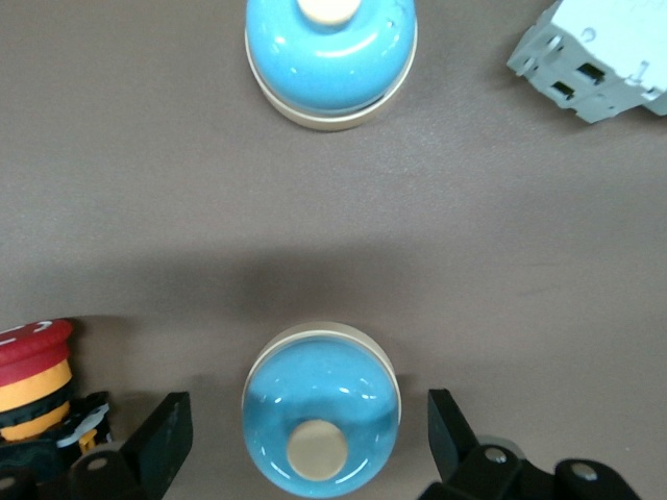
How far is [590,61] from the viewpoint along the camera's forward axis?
128 mm

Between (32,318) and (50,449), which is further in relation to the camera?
(32,318)

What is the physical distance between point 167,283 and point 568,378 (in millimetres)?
172

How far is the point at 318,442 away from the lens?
0.131 meters

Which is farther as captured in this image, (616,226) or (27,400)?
(616,226)

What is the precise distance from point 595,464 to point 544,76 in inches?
5.07

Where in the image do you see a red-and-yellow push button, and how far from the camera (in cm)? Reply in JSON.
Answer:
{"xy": [36, 379], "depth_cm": 14.3}

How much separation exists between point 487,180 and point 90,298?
17.0cm

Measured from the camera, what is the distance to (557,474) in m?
0.098

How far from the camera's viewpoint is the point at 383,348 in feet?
0.553

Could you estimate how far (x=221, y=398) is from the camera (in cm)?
17.0

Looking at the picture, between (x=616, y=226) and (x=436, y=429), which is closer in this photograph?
(x=436, y=429)

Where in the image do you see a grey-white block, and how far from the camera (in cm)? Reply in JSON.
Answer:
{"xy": [600, 68], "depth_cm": 12.8}

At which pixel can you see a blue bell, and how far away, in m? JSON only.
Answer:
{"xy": [320, 417], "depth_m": 0.135}

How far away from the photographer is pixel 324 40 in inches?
4.94

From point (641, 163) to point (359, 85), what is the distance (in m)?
0.120

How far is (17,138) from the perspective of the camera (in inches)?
6.38

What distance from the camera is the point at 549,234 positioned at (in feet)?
0.537

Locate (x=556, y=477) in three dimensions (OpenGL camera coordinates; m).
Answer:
(0.055, -0.056, -0.099)

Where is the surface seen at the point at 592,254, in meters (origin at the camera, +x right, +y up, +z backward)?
(0.105, -0.001, -0.164)
